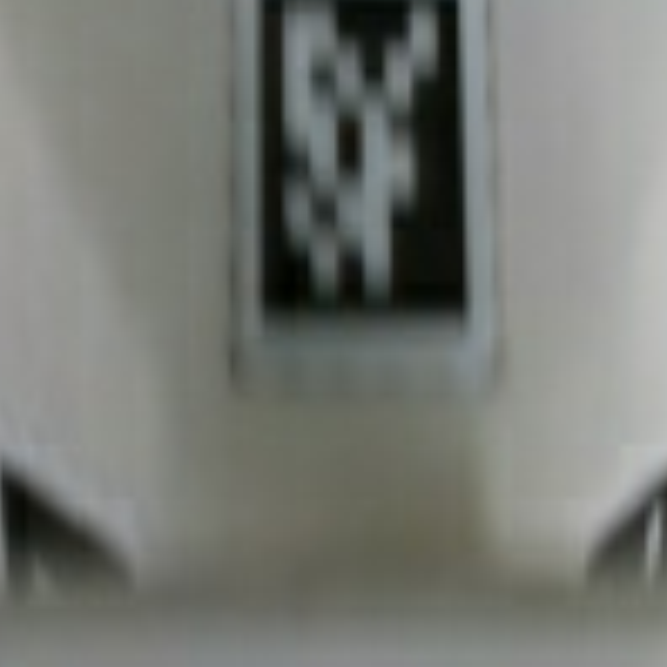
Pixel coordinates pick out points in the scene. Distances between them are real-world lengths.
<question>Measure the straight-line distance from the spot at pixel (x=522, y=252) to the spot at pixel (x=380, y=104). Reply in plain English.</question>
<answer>1.7 cm or so.</answer>
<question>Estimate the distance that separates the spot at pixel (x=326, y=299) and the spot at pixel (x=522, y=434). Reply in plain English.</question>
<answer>The distance is about 2.3 cm.</answer>
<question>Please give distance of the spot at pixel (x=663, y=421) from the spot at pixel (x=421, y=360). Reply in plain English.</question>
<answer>It comes to 2.7 cm.</answer>
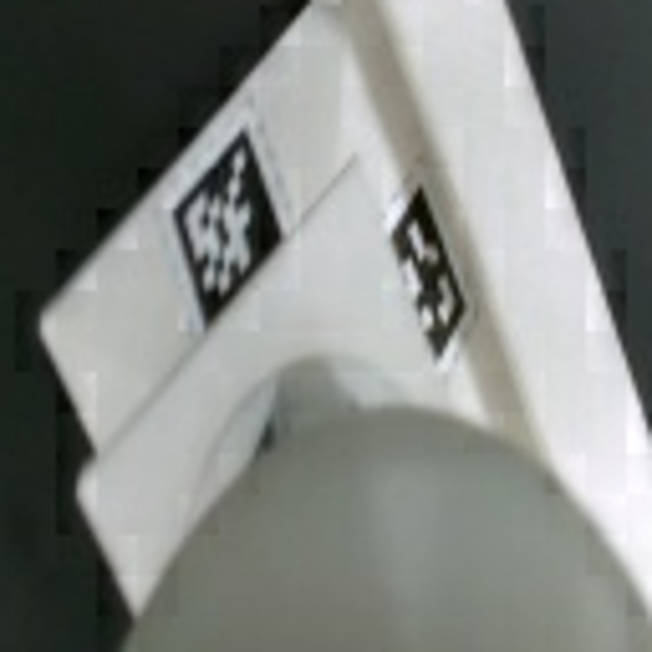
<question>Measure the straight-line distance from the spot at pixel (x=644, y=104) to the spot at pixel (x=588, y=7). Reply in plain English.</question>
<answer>2.0 cm or so.</answer>
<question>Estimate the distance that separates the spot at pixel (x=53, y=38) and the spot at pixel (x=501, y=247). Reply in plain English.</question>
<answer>The distance is about 10.4 cm.</answer>
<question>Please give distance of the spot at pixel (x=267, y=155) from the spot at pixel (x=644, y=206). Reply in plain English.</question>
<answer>It comes to 9.6 cm.</answer>
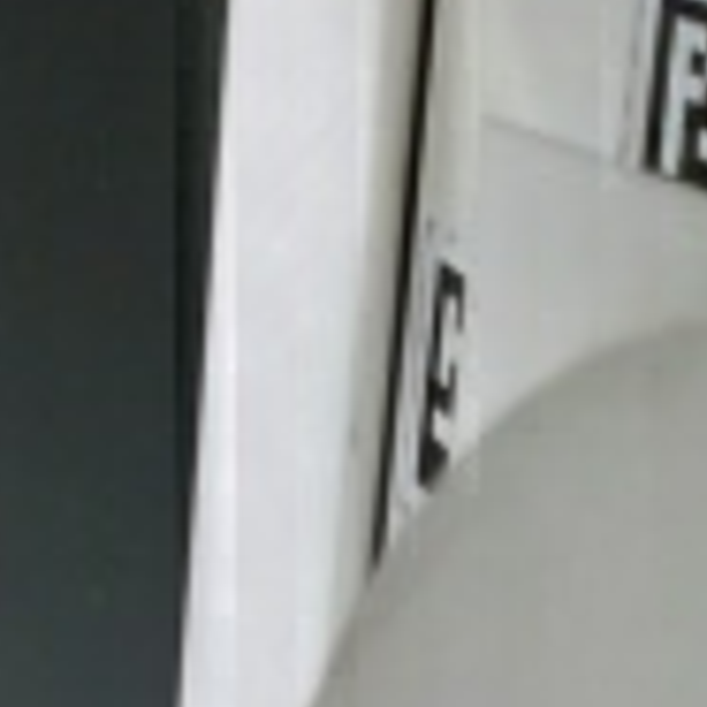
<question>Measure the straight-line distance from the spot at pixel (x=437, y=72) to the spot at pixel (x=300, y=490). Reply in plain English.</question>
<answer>4.2 cm or so.</answer>
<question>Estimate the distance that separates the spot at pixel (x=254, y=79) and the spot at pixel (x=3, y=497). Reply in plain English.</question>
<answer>The distance is about 7.3 cm.</answer>
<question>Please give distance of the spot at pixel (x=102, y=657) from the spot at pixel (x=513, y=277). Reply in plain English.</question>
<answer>It comes to 10.6 cm.</answer>
